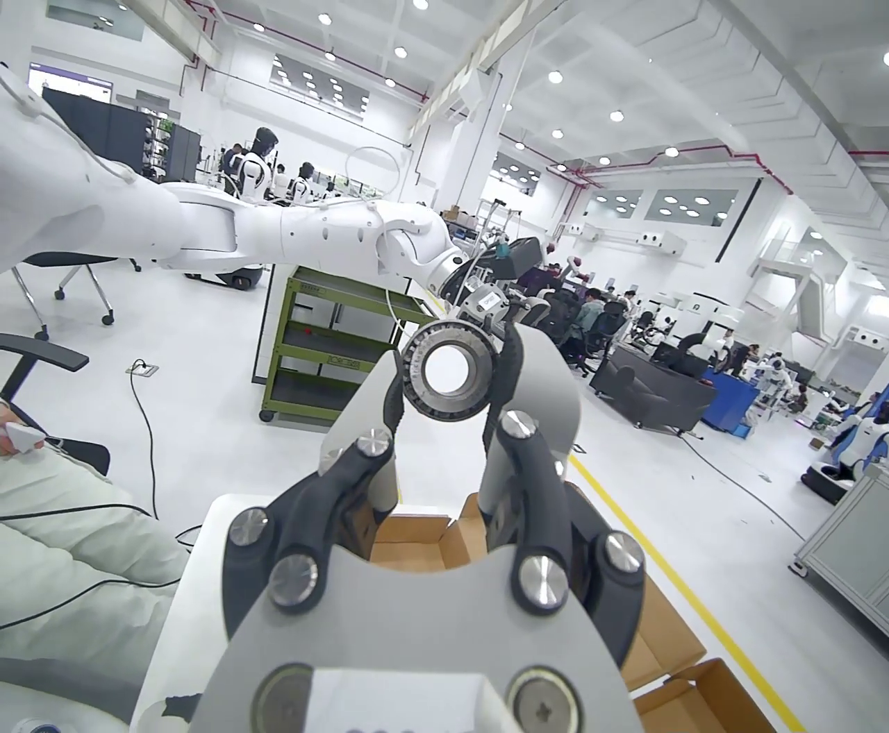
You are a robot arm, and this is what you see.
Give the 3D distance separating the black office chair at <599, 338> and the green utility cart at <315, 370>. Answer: Roughly 112.3 inches.
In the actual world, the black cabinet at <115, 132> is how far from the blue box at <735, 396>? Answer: Somewhere around 265.8 inches.
